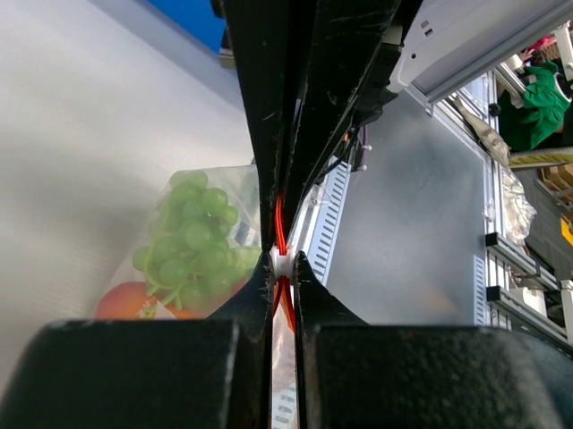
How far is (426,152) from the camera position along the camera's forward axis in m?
0.712

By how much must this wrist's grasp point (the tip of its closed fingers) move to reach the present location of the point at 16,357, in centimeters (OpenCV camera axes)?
(-21.4, 9.4, 12.4)

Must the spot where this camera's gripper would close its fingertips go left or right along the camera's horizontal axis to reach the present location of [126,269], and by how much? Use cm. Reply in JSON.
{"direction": "left", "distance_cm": 15.5}

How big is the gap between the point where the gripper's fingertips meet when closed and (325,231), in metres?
0.349

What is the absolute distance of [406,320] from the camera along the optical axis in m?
0.530

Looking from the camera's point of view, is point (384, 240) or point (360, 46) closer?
point (360, 46)

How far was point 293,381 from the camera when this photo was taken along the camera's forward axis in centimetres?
39.5

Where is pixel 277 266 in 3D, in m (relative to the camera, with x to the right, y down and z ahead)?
(-0.004, 0.019, 0.132)

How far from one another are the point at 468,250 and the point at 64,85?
70.4 centimetres

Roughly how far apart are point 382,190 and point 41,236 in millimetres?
479

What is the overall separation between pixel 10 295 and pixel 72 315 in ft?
0.161

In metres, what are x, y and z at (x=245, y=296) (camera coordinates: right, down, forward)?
(-0.012, 0.022, 0.095)

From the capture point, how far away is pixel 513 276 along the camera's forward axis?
2.497ft

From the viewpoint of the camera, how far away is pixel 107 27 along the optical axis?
1.329 ft

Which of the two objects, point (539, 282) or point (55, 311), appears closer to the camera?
point (55, 311)

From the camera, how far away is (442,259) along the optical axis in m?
0.631

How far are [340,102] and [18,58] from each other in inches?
14.85

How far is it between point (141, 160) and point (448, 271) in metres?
0.539

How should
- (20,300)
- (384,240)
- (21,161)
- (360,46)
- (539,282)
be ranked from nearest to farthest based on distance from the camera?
(360,46) < (20,300) < (21,161) < (384,240) < (539,282)

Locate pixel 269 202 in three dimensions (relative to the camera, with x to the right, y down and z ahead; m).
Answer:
(-0.008, -0.006, 0.149)

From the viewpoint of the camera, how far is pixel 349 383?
3.1 centimetres

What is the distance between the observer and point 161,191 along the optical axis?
0.381m

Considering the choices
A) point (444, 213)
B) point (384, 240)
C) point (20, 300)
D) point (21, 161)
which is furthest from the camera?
point (444, 213)

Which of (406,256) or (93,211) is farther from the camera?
(406,256)

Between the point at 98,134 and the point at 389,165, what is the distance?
0.460m

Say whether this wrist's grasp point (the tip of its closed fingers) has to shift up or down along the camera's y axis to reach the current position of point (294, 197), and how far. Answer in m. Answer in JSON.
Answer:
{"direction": "up", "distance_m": 0.026}

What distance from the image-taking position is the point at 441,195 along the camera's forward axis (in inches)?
27.39
